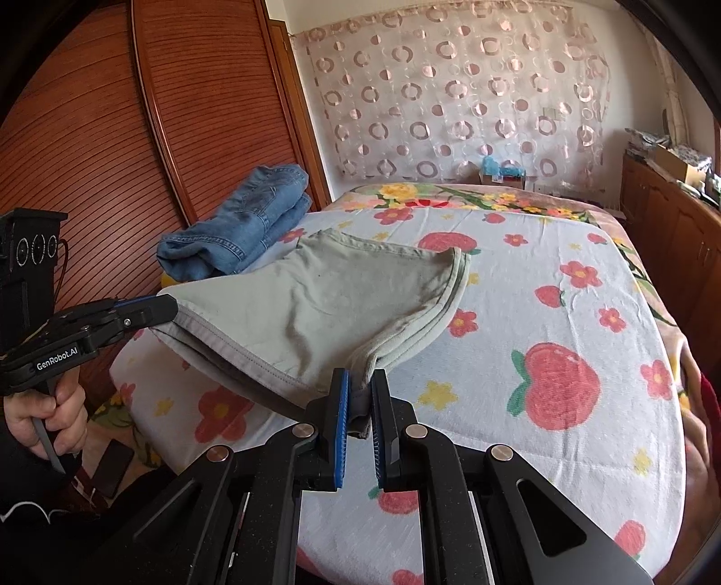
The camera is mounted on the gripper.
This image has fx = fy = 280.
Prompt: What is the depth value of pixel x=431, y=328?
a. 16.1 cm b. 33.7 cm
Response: a.

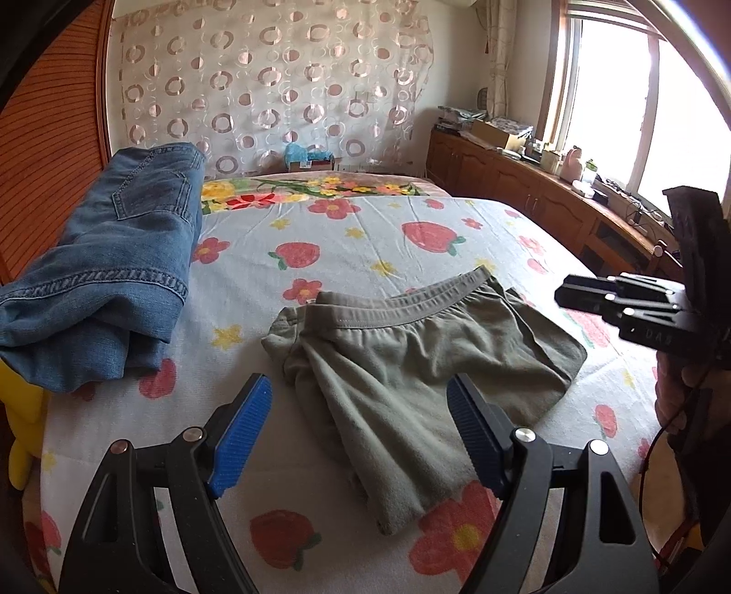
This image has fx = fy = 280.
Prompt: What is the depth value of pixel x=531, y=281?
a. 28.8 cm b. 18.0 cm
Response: a.

